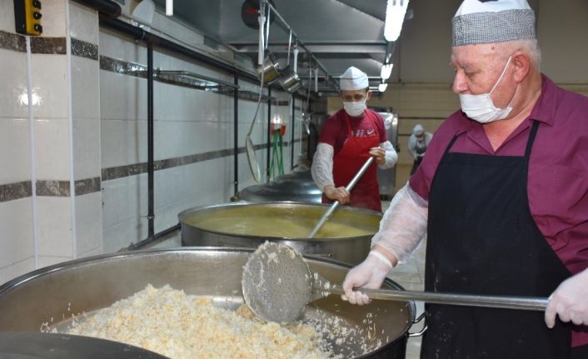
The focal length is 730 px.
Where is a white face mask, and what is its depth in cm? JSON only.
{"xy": [485, 104], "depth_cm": 165.0}
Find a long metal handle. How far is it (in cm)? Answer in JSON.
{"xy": [454, 299], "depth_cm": 153.9}
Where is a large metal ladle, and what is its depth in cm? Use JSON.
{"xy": [301, 286], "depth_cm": 179.3}
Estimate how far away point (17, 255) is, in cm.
202.7
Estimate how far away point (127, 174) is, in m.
2.655
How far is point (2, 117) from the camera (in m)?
1.940
